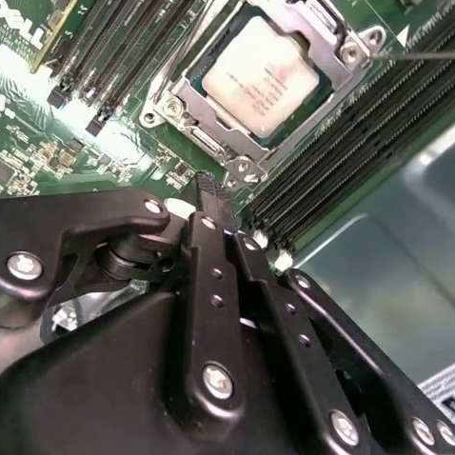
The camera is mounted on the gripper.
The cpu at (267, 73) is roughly 1.7 in across.
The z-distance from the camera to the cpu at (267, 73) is 6.7 in.
